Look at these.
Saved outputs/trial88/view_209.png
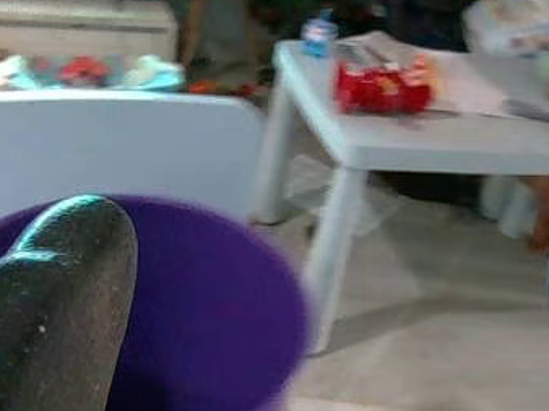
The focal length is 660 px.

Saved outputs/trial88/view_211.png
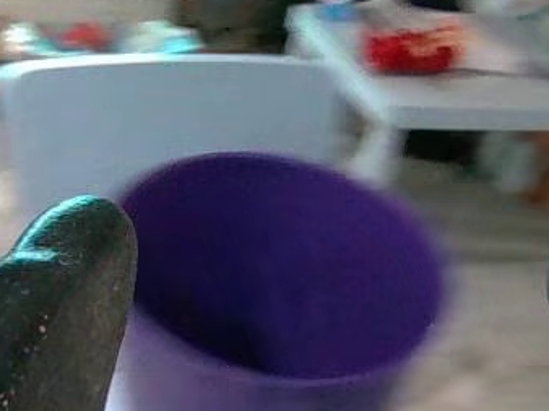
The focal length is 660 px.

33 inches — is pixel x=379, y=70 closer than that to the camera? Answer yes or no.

No.

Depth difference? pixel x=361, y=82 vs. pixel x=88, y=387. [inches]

39.8

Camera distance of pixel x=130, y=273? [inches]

4.2

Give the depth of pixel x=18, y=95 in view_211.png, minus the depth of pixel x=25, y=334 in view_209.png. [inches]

21.9

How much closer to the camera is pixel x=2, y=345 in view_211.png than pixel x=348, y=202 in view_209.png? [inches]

40.1

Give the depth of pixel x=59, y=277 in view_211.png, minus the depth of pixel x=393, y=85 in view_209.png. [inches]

-40.1

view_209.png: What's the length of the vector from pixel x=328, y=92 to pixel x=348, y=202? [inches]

8.7

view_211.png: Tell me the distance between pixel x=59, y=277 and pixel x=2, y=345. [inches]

0.5

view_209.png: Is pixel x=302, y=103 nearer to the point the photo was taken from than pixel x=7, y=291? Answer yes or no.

No.

